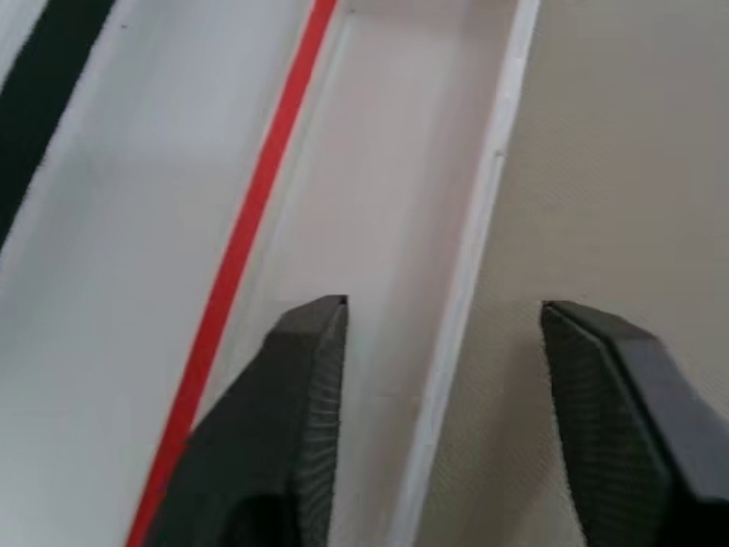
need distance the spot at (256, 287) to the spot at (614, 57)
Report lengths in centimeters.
I get 8.7 cm.

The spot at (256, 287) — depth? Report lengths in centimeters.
Somewhere near 11.8 cm.

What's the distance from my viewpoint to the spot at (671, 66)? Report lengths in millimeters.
It's roughly 118 mm from the lens.

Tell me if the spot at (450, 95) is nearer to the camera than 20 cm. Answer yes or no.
Yes.

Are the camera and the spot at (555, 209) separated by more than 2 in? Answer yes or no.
Yes.

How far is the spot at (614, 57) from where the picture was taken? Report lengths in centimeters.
11.9 cm or so.

